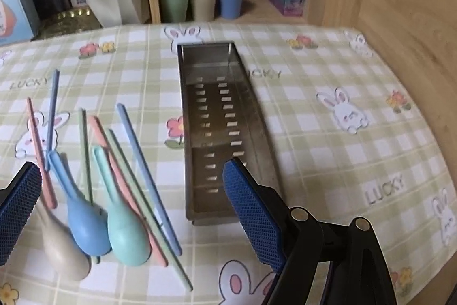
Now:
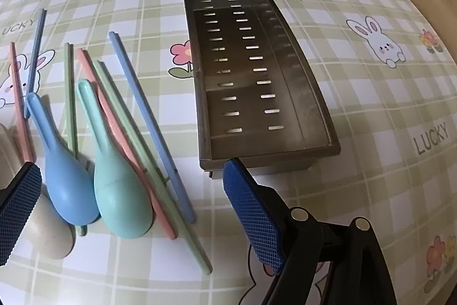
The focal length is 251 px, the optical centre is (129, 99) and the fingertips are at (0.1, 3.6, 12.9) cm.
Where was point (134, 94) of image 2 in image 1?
[137, 159]
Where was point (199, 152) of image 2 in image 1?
[185, 206]
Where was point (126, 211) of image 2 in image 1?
[131, 246]
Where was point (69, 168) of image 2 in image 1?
[86, 213]
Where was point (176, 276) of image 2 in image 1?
[167, 292]
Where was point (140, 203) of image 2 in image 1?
[141, 241]
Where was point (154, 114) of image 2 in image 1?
[152, 176]
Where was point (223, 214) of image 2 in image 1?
[201, 250]
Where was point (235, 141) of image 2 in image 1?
[212, 197]
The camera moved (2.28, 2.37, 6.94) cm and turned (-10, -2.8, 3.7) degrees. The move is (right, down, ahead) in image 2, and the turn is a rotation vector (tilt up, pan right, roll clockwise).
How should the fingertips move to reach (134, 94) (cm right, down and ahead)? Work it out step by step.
Match in image 1: (137, 159)
Lens distortion: too large to triangulate
Depth ≈ 23.7 cm
Right of the camera = (x − centre x) × depth / focal length = (134 − 129) × 23.7 / 251 = 0.5 cm
Down from the camera = (y − centre y) × depth / focal length = (94 − 99) × 23.7 / 251 = -0.5 cm
Offset = (right, down, depth) − fingertips = (0.5, -0.5, 23.7) − (0.1, 3.6, 12.9) = (0.4, -4.1, 10.8) cm
Is that point where the fingertips would close? no
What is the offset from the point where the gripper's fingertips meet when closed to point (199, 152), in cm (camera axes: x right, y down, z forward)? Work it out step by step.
Match in image 1: (185, 206)
Lens distortion: too large to triangulate
Depth ≈ 14.7 cm
Right of the camera ≈ 4.3 cm
Down from the camera ≈ 3.2 cm
Offset = (right, down, depth) − fingertips = (4.3, 3.2, 14.7) − (0.1, 3.6, 12.9) = (4.2, -0.4, 1.8) cm
Is that point where the fingertips would close? no
